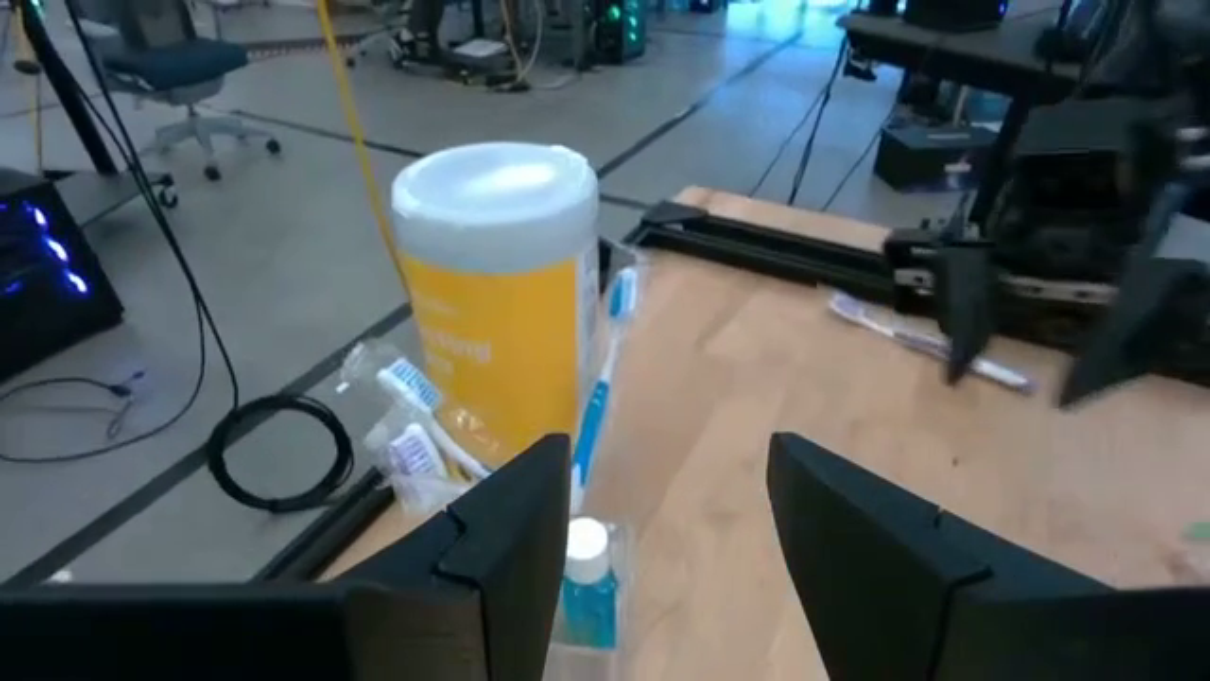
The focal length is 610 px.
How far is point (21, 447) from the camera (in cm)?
156.4
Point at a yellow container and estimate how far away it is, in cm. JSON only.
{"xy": [494, 201], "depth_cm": 29.2}
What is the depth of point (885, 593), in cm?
6.9
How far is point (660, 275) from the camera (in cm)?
64.0
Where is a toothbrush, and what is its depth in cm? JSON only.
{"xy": [624, 299], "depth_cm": 33.9}
